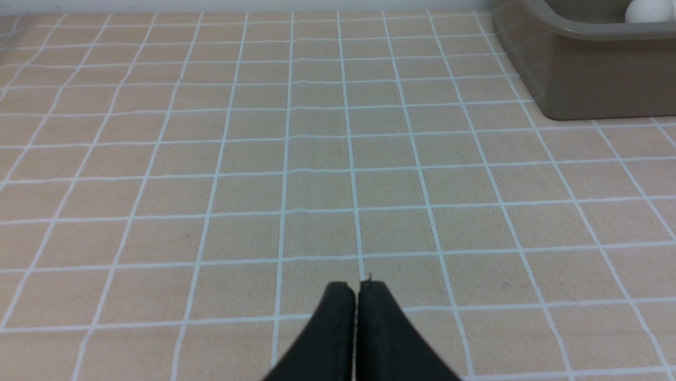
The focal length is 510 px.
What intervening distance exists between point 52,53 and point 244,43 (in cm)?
16.5

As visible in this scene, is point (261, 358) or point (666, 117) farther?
point (666, 117)

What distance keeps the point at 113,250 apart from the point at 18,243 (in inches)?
2.16

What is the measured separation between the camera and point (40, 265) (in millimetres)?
282

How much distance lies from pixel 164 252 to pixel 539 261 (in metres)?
0.213

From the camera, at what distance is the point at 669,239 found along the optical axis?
11.88 inches

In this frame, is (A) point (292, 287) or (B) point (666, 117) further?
(B) point (666, 117)

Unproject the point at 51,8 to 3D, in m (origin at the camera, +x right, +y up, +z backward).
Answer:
(-0.284, 0.181, -0.512)

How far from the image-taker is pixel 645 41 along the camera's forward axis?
1.075 ft

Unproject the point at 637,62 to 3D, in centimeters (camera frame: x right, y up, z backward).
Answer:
(20.3, 8.7, -34.4)

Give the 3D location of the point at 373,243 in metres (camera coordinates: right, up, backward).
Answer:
(0.021, -0.031, -0.298)

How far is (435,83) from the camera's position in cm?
42.7

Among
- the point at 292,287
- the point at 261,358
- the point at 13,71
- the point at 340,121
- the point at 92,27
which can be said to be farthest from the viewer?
the point at 92,27

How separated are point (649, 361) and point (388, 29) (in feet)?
1.200

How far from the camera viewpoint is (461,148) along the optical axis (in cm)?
36.4

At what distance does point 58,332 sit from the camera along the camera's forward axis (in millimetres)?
252

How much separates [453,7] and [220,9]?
0.803ft

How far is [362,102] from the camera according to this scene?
15.98 inches

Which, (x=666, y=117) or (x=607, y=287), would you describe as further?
(x=666, y=117)

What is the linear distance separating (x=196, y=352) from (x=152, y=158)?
0.156m

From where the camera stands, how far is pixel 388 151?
36.1 cm

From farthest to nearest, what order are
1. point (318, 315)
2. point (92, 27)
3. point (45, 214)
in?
point (92, 27), point (45, 214), point (318, 315)

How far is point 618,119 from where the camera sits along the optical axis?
0.393 meters
